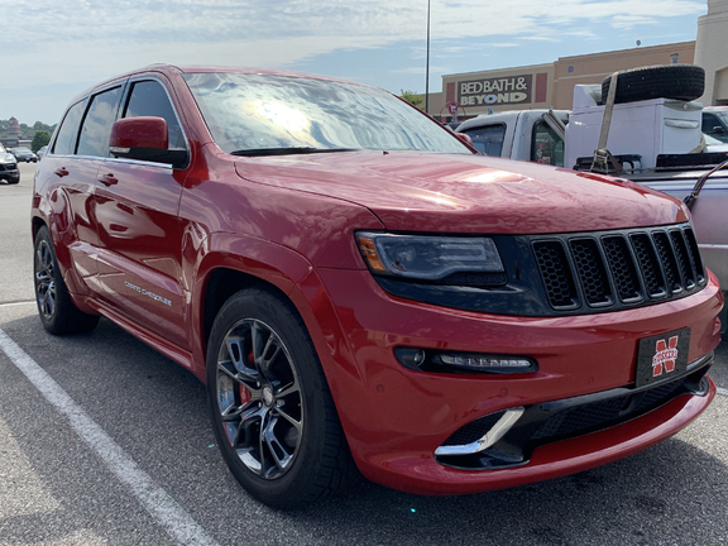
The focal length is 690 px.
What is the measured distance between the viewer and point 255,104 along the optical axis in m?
3.38

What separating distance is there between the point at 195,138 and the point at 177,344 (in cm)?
97

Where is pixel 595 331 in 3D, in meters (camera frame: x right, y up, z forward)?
(0.73, -0.19, 2.16)

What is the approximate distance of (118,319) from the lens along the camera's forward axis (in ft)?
13.0

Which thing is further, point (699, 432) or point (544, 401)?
point (699, 432)

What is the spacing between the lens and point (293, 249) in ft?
7.71

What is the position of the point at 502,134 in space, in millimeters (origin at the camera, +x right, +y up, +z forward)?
(1403, 1403, 6964)

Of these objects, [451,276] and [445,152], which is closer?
[451,276]

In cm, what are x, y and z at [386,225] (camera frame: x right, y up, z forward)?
(7, 15, 217)

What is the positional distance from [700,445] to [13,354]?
4.18 meters

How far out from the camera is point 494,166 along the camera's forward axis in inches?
115

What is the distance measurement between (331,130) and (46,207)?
2.56m

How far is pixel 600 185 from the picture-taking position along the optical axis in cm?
273

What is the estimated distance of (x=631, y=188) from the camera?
2.80 m

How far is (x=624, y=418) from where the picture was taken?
245cm

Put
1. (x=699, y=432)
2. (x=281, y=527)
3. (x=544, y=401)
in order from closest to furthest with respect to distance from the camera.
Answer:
(x=544, y=401) < (x=281, y=527) < (x=699, y=432)

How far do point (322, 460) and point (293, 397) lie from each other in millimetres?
294

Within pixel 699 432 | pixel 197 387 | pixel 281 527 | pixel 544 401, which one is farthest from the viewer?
pixel 197 387

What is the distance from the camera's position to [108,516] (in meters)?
2.60

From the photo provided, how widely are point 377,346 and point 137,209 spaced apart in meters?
1.85

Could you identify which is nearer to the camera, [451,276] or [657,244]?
[451,276]

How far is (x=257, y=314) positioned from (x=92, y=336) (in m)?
3.04

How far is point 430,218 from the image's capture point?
7.11ft
